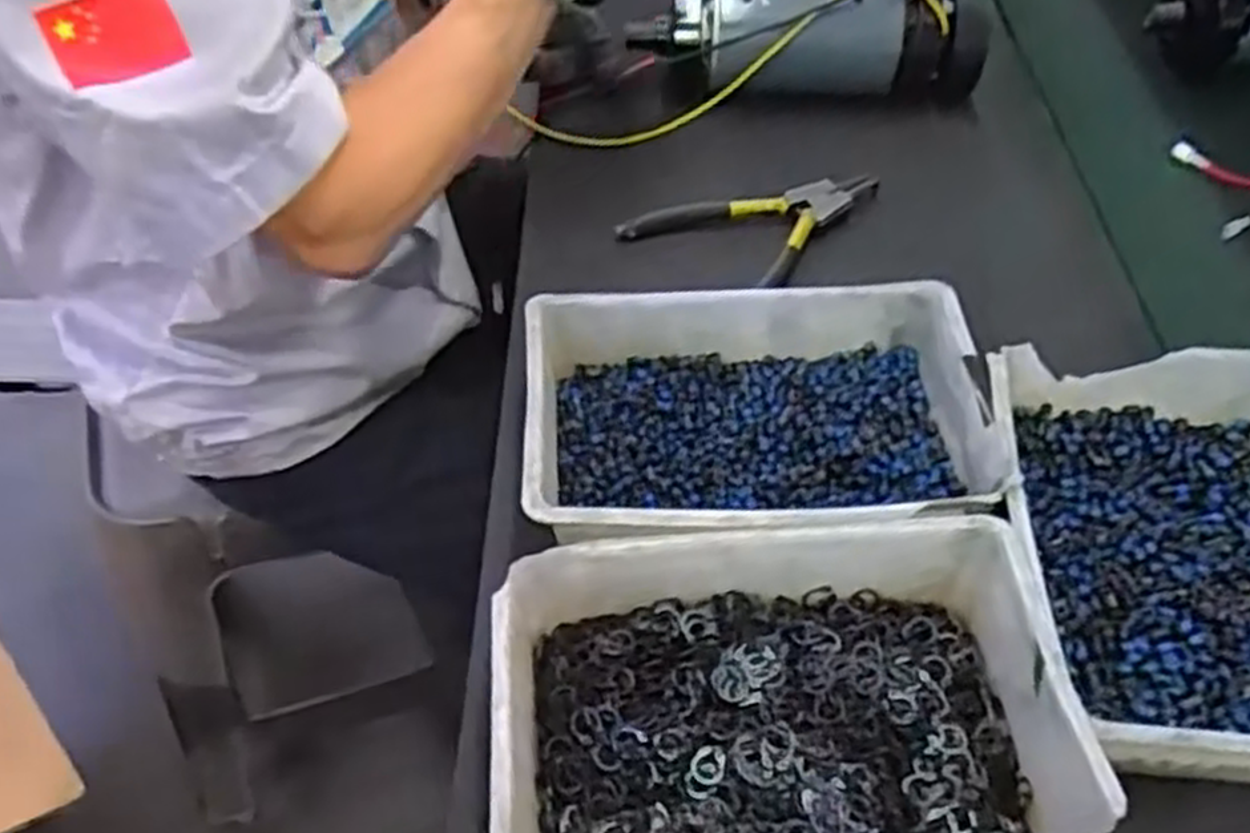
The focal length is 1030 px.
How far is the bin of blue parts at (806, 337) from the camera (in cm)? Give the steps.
Endpoints: (522, 460), (1008, 433)
Physical size ≈ 22.3 cm
Size in pixels = sqrt((1008 - 522)^2 + (460 - 433)^2) = 487 px
Distance from the camera = focal length * physical size / size in pixels = 1030 * 22.3 / 487 = 47.2 cm
